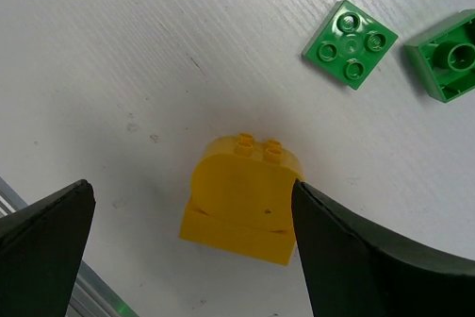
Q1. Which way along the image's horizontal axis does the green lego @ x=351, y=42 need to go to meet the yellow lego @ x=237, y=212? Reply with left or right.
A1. left

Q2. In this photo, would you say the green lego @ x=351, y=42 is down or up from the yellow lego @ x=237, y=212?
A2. up

